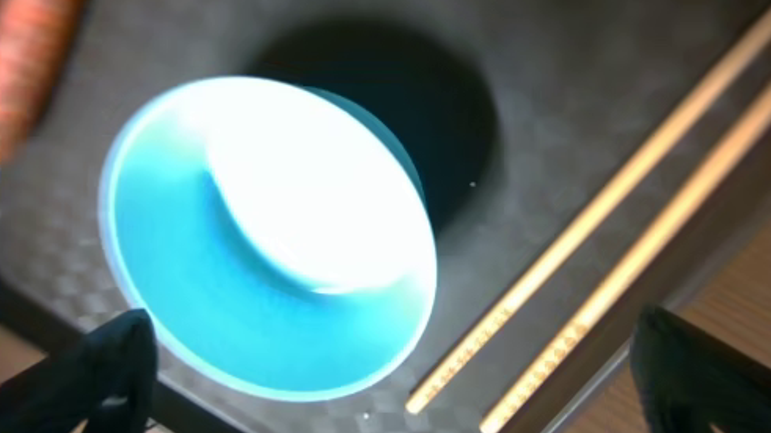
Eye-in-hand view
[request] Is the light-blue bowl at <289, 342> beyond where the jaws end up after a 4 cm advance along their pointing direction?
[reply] yes
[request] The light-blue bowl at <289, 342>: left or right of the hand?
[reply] left
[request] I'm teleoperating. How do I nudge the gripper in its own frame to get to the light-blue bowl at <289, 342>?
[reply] left by 4.4 cm, down by 7.7 cm, forward by 8.3 cm
